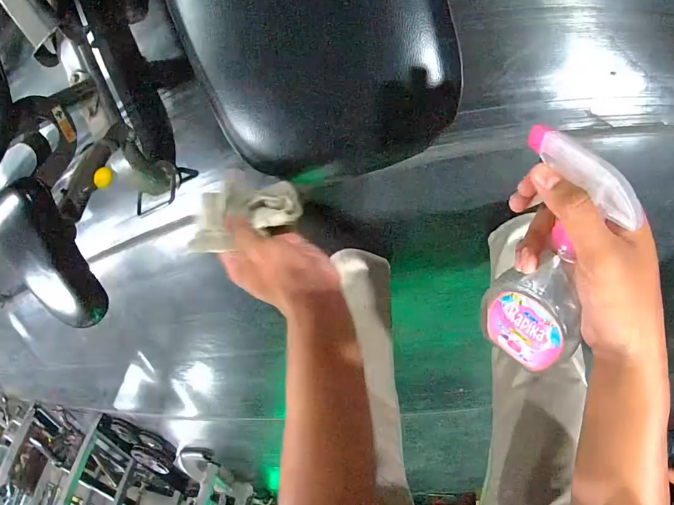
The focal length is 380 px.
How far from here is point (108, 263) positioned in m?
1.232

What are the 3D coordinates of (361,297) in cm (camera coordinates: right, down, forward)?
(5.0, 9.1, 77.0)

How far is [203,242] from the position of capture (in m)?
0.388

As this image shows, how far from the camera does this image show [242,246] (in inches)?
14.30

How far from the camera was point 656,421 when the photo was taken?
176 millimetres

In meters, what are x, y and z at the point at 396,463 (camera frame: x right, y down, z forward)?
(0.088, 0.330, 0.528)

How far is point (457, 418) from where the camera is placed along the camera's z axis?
133.7 cm

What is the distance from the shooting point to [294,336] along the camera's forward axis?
13.18 inches

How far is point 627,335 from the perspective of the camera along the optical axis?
0.168m

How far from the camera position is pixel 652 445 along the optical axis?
7.06 inches

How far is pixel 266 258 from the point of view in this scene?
0.351 meters

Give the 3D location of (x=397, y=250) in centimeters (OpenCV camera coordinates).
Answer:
(14.8, -0.6, 92.9)

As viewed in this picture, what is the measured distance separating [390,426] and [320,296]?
1.161 ft
